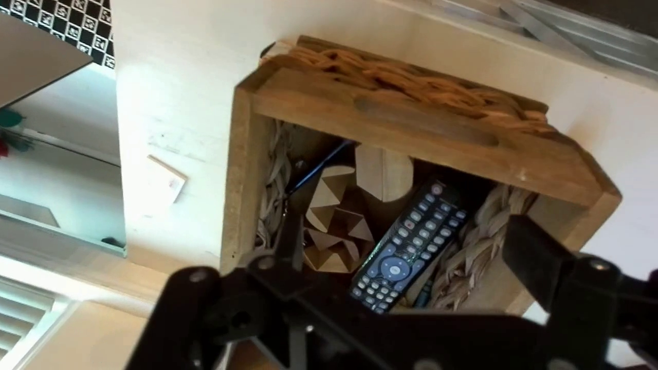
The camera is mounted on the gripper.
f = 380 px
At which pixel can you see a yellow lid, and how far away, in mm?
I can't find the yellow lid in this picture.

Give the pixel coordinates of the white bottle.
I don't see any white bottle in this image.

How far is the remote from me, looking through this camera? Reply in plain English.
Its depth is about 321 mm.

